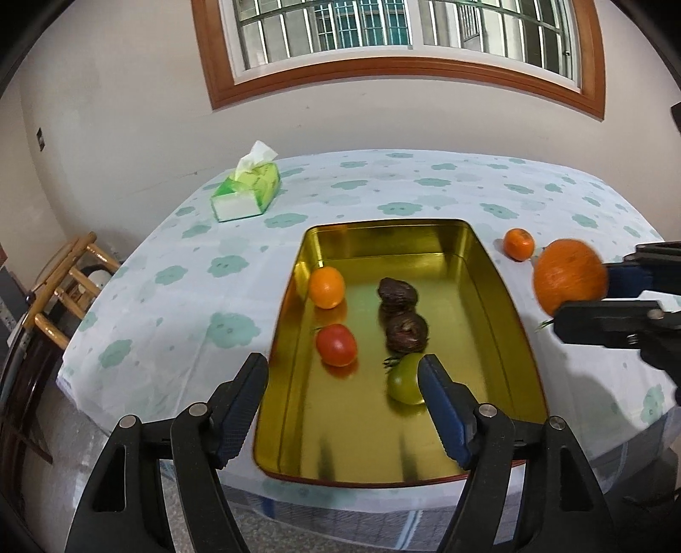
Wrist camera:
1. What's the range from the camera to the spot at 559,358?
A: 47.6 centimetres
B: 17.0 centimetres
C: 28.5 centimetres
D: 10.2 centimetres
B
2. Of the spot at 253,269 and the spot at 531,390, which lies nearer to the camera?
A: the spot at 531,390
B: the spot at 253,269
A
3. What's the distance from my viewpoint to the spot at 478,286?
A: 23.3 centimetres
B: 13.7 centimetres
A
